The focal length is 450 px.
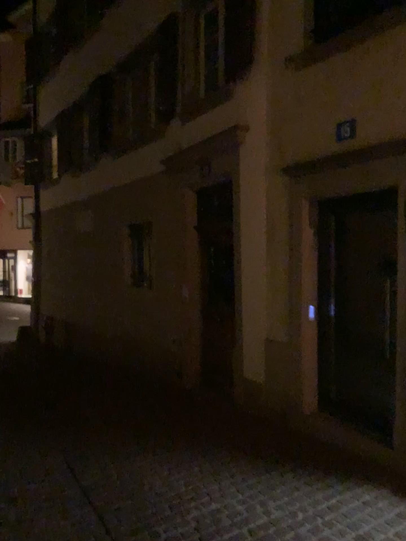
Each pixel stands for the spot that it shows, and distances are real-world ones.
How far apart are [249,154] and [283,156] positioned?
1.54ft

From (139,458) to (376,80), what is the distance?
355cm

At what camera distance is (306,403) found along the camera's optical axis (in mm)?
4176

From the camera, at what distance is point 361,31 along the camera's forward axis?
3.50 m

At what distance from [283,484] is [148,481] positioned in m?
0.99

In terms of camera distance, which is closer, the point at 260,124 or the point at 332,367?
the point at 332,367

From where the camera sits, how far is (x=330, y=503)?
292 centimetres

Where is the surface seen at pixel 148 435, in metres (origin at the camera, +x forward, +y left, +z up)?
(4.36, 0.52, -1.64)

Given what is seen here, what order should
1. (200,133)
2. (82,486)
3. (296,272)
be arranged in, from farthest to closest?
1. (200,133)
2. (296,272)
3. (82,486)

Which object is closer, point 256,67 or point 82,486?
point 82,486

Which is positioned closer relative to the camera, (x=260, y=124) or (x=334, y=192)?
(x=334, y=192)

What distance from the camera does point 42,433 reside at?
14.8ft

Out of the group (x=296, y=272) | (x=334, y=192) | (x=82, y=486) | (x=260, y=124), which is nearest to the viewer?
(x=82, y=486)

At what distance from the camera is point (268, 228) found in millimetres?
4379

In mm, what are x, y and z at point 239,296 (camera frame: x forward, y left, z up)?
(4793, -388, -330)

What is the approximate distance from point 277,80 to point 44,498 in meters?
3.98

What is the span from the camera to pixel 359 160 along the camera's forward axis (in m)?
3.56

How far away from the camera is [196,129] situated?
4844 millimetres

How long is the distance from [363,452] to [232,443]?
1081mm

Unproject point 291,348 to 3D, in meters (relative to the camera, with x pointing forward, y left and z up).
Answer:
(4.26, -0.84, -0.79)

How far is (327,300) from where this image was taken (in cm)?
403

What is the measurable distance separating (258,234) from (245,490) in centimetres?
239

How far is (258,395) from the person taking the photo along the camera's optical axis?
4625mm
